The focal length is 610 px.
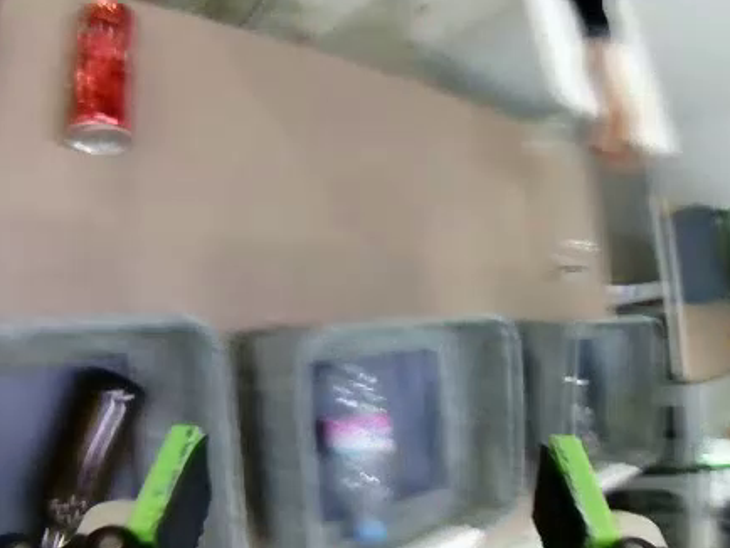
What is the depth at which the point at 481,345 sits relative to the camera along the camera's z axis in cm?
65.9

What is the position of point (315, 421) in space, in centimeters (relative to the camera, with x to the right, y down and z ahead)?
(-4.4, 13.4, 54.2)

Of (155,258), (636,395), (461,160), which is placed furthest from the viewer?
(636,395)

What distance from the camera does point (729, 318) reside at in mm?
2112

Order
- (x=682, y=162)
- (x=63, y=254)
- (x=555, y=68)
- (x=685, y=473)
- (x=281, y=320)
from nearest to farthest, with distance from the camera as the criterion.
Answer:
(x=63, y=254) < (x=281, y=320) < (x=555, y=68) < (x=685, y=473) < (x=682, y=162)

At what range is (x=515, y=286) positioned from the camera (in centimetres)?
83.2

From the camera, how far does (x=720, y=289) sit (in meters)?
2.033

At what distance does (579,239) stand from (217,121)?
66.0 centimetres

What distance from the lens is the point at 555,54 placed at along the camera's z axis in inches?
46.00

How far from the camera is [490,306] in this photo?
787mm

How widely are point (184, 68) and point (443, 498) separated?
0.532m

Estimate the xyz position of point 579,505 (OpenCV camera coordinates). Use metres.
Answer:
(0.042, 0.045, 0.108)

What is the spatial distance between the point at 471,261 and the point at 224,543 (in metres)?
0.487

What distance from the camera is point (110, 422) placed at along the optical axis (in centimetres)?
40.7

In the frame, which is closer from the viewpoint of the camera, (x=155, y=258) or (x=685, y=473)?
(x=155, y=258)

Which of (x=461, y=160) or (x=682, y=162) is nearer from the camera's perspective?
(x=461, y=160)

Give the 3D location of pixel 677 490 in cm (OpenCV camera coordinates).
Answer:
(99.3, 66.9, 167.0)

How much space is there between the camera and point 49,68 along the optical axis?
458 millimetres

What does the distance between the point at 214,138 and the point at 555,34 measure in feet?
3.047

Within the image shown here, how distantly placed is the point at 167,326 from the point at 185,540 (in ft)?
0.975

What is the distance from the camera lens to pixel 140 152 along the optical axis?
50.7 cm

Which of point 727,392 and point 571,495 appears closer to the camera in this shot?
point 571,495

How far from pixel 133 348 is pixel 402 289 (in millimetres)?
326
